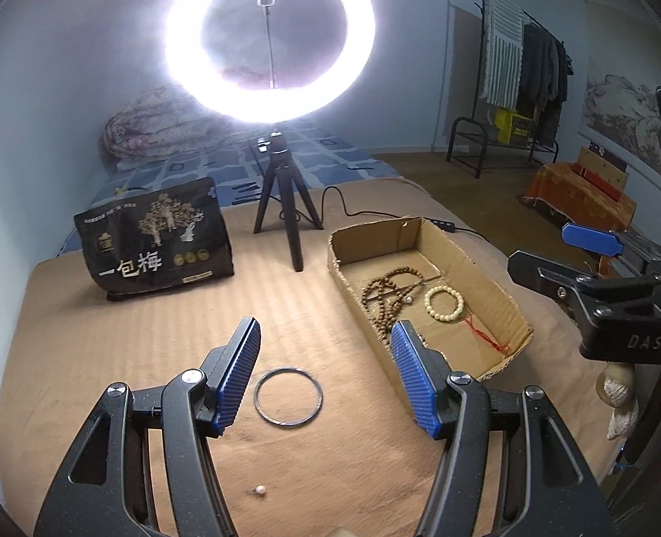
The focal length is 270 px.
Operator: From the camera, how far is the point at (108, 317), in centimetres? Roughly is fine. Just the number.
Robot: 30
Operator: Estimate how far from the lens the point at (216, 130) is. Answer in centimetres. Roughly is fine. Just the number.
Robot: 92
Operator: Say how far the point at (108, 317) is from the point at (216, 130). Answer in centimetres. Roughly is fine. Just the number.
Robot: 89
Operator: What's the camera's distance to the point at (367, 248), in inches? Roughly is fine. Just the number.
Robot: 16
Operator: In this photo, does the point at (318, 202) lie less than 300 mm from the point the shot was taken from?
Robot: no
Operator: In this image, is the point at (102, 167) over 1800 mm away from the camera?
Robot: no
